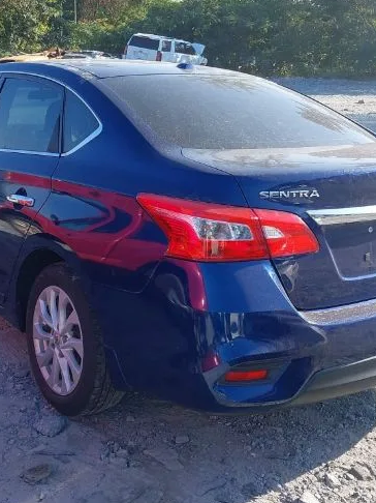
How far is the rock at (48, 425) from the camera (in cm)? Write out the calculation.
Opposite edges: (34, 426), (66, 425)
True size ~ 15.6 cm
Apparent size = sqrt((66 - 34)**2 + (426 - 425)**2) = 32 px
Focal length ~ 730 px
Depth = focal length * true size / apparent size = 730 * 15.6 / 32 = 355.9 cm
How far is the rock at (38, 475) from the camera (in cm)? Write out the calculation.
Opposite edges: (20, 477), (53, 466)
True size ~ 14.7 cm
Apparent size = sqrt((53 - 20)**2 + (477 - 466)**2) = 35 px
Depth = focal length * true size / apparent size = 730 * 14.7 / 35 = 306.6 cm
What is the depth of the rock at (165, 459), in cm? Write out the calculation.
Opposite edges: (147, 448), (179, 470)
True size ~ 17.1 cm
Apparent size = sqrt((179 - 147)**2 + (470 - 448)**2) = 39 px
Depth = focal length * true size / apparent size = 730 * 17.1 / 39 = 320.1 cm
